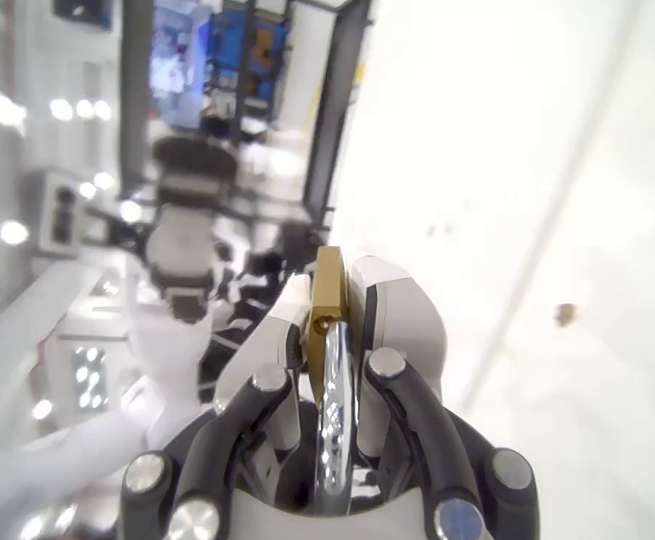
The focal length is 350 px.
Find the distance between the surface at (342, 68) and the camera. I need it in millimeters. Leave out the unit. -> 1235
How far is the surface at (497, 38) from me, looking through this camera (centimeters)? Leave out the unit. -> 25.7
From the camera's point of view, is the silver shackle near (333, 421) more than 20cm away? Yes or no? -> no
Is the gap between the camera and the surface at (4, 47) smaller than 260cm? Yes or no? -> no
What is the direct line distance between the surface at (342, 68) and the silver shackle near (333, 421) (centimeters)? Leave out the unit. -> 136.3
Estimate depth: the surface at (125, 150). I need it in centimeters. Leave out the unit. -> 117.1
